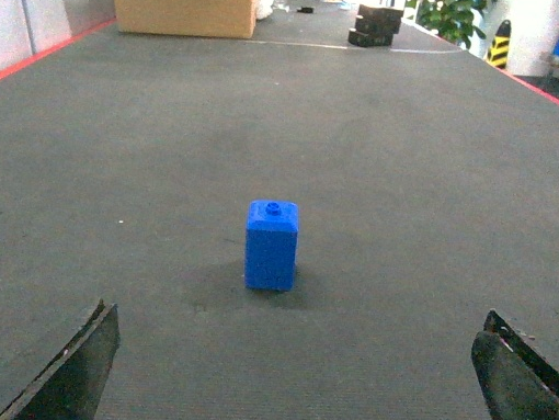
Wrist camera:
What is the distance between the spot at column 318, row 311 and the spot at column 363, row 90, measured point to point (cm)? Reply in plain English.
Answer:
74.0 cm or so.
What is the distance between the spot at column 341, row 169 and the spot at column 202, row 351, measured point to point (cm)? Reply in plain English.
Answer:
37.8 cm or so.
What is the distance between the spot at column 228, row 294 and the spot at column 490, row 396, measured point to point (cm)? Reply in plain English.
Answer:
31.9 cm or so.
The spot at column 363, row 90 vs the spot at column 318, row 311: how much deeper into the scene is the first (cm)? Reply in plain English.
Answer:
Something like 62.5 cm.
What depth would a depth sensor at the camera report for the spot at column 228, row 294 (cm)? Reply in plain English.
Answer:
Estimated at 40.0 cm.
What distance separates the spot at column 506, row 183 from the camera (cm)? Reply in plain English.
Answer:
Approximately 64.2 cm.
